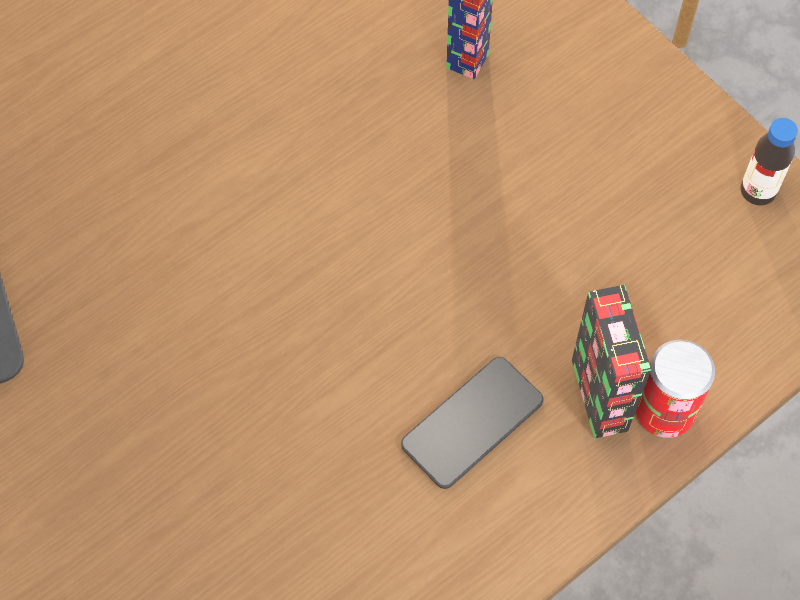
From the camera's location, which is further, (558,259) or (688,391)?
(558,259)

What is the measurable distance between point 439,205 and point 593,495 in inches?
15.34

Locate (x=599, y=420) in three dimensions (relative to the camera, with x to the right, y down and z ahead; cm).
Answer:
(21.0, 12.7, 154.3)

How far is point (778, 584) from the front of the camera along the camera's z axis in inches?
89.28

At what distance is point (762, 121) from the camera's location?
2.631 metres

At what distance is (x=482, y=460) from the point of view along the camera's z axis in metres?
1.581

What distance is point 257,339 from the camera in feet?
5.399

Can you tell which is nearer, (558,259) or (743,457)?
(558,259)

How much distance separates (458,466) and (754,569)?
0.894 meters

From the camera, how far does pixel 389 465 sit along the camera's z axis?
5.183 ft

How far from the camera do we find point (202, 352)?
1.639 metres

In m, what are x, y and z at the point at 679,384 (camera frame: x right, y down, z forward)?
(0.284, 0.086, 1.485)

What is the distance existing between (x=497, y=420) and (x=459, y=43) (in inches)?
18.20

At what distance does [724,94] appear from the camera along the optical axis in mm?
1779

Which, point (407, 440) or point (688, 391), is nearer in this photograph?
point (688, 391)

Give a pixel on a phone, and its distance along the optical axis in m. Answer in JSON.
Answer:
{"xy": [471, 422], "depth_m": 1.591}

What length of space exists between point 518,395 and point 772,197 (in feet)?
1.279

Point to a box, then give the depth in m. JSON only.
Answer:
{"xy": [610, 361], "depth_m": 1.438}

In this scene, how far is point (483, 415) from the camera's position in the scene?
1.594m
